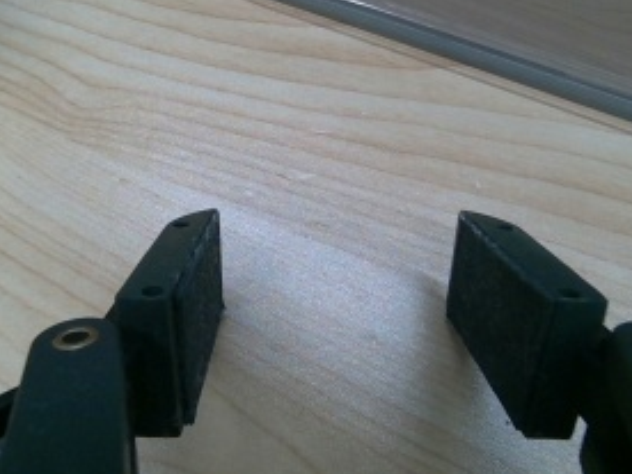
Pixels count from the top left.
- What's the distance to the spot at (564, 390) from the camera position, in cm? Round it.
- Roughly 7 cm.
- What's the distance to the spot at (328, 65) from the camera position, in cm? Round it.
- It's 14 cm away.
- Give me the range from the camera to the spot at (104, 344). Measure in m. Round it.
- Its depth is about 0.06 m.
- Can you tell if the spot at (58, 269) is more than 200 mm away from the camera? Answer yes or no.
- No
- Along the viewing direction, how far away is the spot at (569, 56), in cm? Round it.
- Maybe 15 cm.
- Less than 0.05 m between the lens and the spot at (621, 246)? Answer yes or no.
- No
